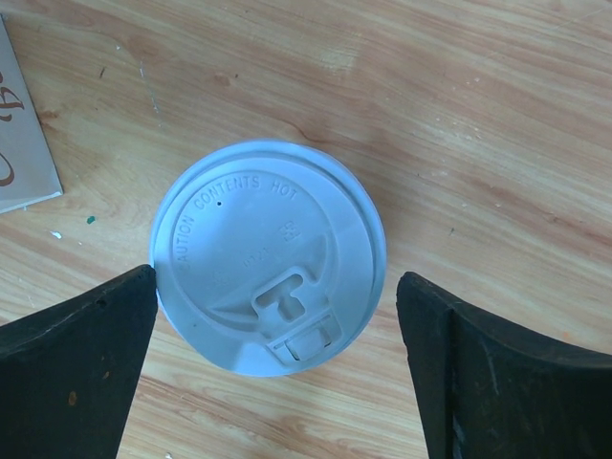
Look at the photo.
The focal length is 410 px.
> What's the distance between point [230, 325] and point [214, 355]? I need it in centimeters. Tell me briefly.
~1.3 cm
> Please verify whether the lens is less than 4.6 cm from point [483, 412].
No
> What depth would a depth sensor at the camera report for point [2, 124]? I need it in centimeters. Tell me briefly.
Estimated at 20.6 cm.
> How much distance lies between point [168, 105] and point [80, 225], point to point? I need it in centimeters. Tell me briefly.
Roughly 9.3 cm in a straight line.
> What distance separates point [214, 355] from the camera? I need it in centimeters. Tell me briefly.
Approximately 14.6 cm.
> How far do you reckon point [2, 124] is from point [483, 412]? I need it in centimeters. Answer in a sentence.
That's roughly 24.7 cm.
